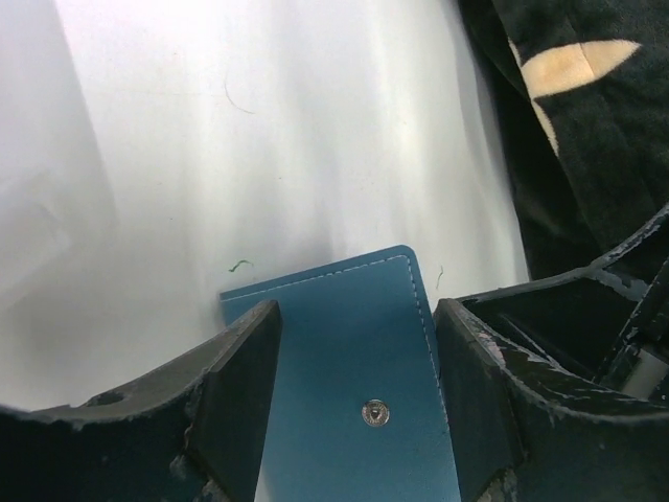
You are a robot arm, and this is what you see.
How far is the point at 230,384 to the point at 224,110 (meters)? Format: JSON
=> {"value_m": 0.134}
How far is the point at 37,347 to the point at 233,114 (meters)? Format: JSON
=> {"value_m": 0.113}
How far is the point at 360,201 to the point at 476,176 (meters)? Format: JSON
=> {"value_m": 0.131}
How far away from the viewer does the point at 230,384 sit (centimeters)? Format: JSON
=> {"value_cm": 9.2}
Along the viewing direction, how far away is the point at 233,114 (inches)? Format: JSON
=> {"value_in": 7.7}
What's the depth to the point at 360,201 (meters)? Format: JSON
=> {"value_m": 0.237}
